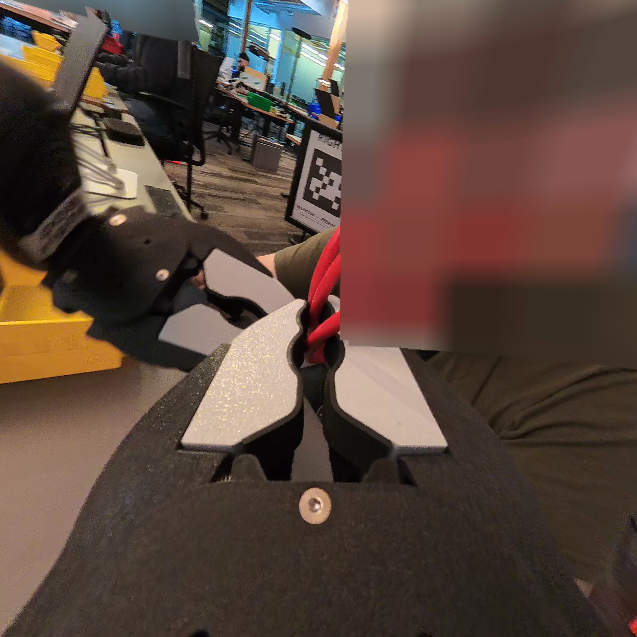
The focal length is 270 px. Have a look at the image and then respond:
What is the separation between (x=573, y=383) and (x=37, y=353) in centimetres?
53.4

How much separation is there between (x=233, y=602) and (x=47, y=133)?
133 mm

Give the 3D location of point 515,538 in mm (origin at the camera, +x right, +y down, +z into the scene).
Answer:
(36, 40, 49)

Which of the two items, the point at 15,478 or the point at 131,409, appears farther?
the point at 131,409

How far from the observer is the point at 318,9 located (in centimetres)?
499.0

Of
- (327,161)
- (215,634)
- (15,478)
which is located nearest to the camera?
(215,634)

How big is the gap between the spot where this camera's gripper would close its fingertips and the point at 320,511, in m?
0.10

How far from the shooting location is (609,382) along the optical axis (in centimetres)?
22.7

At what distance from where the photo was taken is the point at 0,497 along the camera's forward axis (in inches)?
9.35

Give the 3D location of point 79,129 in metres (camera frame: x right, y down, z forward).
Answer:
(-0.914, -0.722, 1.020)

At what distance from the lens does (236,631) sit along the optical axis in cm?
3.7

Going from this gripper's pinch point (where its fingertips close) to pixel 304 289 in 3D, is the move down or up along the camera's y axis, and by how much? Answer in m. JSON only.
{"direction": "up", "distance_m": 0.040}

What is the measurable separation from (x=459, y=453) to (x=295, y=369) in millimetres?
49

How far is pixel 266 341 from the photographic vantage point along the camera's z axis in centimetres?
9.6

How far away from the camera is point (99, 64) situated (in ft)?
4.84

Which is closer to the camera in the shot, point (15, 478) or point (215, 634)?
point (215, 634)

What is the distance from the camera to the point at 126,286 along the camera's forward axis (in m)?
0.14

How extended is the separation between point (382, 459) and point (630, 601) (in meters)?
1.93

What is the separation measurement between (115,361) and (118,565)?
1.259ft

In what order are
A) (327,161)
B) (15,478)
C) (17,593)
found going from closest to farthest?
1. (17,593)
2. (15,478)
3. (327,161)

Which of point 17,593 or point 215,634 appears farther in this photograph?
point 17,593

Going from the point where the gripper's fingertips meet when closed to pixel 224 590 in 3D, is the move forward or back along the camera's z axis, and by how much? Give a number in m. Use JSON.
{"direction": "back", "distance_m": 0.104}

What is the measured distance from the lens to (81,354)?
0.32 metres

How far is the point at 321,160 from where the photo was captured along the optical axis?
31.57 inches

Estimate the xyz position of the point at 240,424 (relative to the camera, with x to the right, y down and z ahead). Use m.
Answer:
(-0.020, 0.027, 0.068)

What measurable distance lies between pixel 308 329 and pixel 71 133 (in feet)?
0.37

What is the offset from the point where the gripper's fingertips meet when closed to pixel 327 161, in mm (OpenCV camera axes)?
(28, -458, 648)
